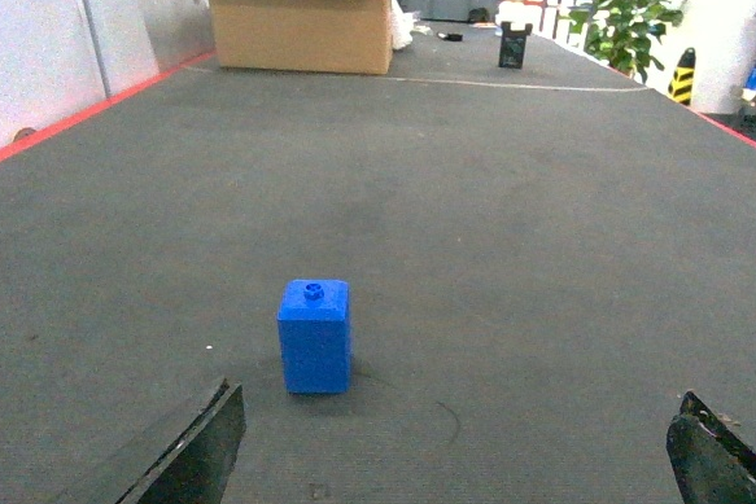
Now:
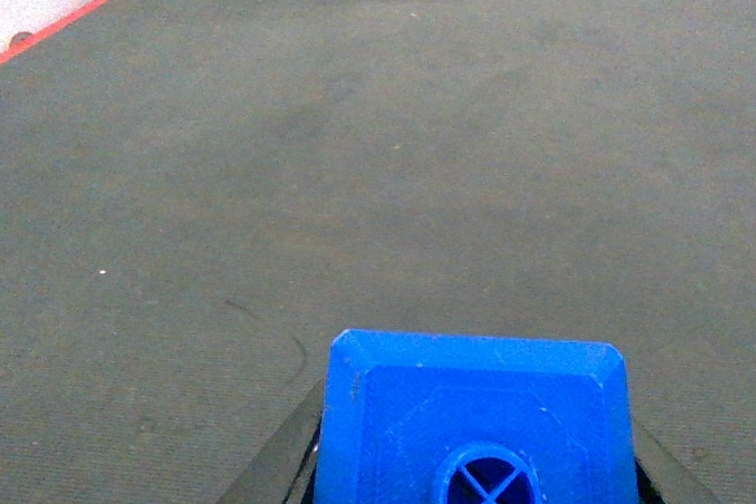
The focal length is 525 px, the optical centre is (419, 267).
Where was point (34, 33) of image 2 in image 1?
[38, 130]
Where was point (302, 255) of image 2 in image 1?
[413, 330]
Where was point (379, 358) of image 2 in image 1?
moved
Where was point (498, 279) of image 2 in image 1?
[600, 346]
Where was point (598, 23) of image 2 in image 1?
[581, 150]
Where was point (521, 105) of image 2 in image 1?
[549, 209]
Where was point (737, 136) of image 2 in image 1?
[732, 237]
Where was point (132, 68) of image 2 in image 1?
[162, 165]
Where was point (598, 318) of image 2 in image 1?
[698, 375]
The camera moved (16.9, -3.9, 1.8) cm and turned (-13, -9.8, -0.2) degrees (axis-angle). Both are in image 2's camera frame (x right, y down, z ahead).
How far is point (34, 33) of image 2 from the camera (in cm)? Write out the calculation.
Match in image 1: (38, 130)
Lens distortion: small
With the camera's turn undone = (38, 130) rotated by (13, 9.8, 0.2) degrees = (137, 13)
Disparity in x = 137 − 34 = 103 px
Pixels from centre = 137 − 419 = -282 px
Depth = (focal length × move right − pixels from centre × move ahead) / disparity = (525 × 16.9 − (-282) × 1.8) / 103 = (8872.5 − (-507.6)) / 103 = 9380.1 / 103 = 91.1 cm
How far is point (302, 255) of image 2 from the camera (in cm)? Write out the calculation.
Match in image 1: (413, 330)
Lens distortion: small
With the camera's turn undone = (413, 330) rotated by (13, 9.8, 0.2) degrees = (504, 210)
Disparity in x = 504 − 302 = 202 px
Pixels from centre = 504 − 419 = 85 px
Depth = (focal length × move right − pixels from centre × move ahead) / disparity = (525 × 16.9 − 85 × 1.8) / 202 = (8872.5 − 153) / 202 = 8719.5 / 202 = 43.2 cm
